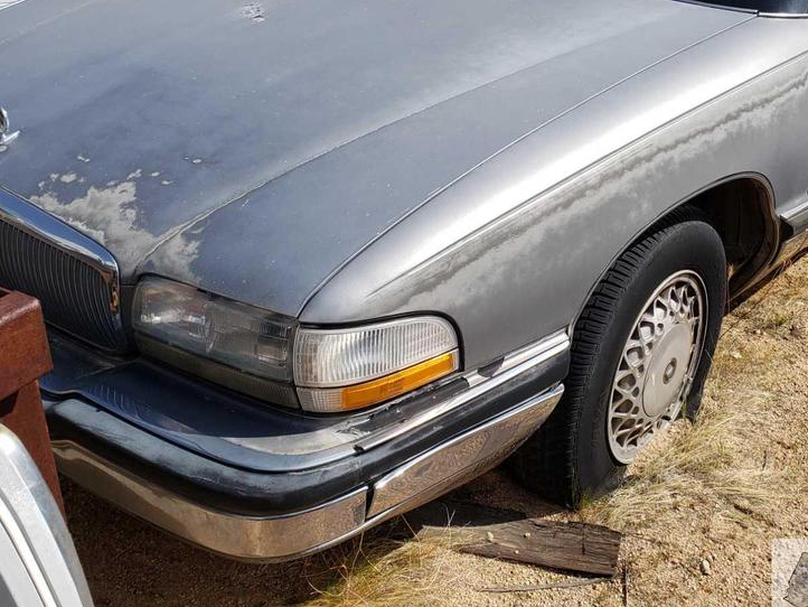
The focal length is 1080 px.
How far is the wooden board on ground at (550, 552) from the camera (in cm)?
246.3
